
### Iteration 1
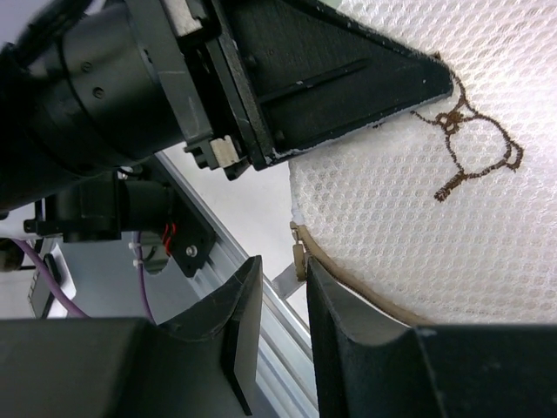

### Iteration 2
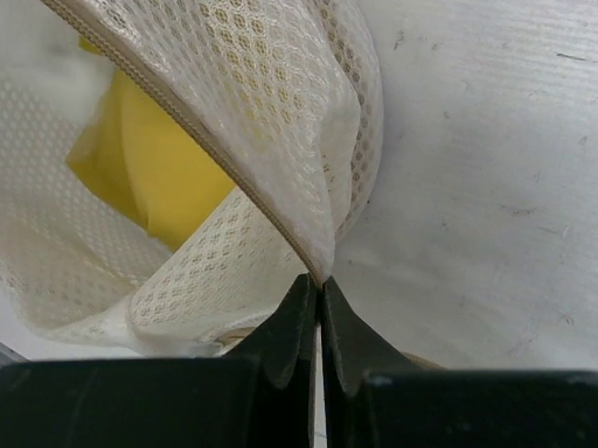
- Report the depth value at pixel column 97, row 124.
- 21.5cm
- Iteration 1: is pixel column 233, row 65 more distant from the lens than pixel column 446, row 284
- No
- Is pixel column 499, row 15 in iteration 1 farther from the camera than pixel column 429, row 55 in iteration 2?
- No
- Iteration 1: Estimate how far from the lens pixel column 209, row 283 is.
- 39.5cm
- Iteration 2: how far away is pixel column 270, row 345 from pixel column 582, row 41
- 14.9cm
